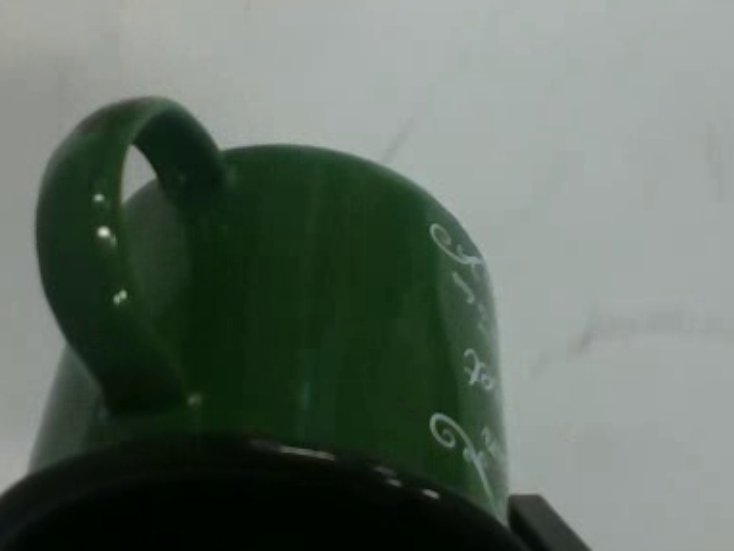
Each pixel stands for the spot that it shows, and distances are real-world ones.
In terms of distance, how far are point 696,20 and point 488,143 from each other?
0.07 m

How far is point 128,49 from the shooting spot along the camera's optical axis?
0.36 meters

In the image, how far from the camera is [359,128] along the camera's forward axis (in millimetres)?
358

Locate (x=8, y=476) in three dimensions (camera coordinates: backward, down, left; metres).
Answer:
(-0.351, 0.062, 0.110)

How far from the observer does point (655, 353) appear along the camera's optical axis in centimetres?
35.3

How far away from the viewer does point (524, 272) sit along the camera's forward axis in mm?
355

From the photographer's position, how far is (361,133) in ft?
1.17

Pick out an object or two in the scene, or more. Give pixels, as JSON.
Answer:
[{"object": "green mug", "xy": [266, 388]}]

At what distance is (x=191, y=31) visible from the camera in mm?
360

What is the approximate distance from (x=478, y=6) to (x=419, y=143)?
0.04m

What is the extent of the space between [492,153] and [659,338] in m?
0.07

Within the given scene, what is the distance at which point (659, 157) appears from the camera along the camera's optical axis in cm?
35.7

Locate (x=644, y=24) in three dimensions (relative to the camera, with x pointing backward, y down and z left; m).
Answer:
(-0.360, -0.075, -0.082)

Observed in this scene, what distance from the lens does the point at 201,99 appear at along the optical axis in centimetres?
35.8

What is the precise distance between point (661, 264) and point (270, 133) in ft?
0.41
